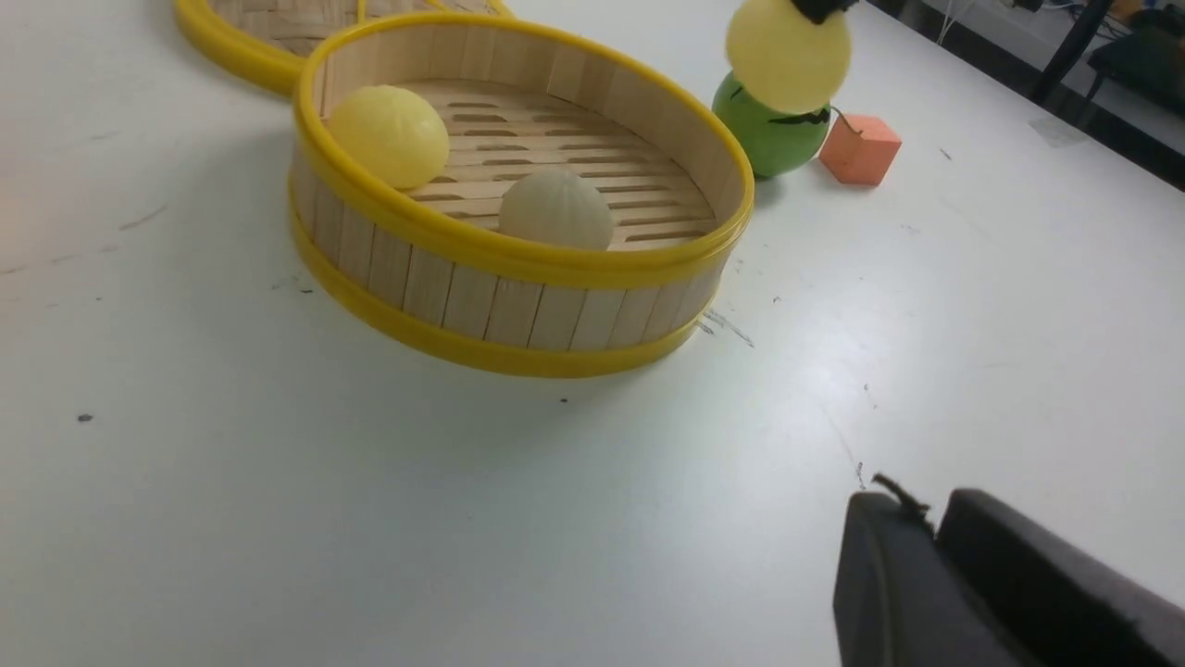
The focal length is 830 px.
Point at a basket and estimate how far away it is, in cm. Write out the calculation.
Pixel: (507, 304)
Endpoints: (297, 139), (727, 256)
Apparent size = sqrt((727 - 297)**2 + (256 - 139)**2) = 446 px
Real size ~ 18.8 cm
Depth = focal length * real size / apparent size = 830 * 18.8 / 446 = 35.0 cm
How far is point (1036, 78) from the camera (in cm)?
118.0
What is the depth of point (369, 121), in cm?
36.2
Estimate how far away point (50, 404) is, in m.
0.287
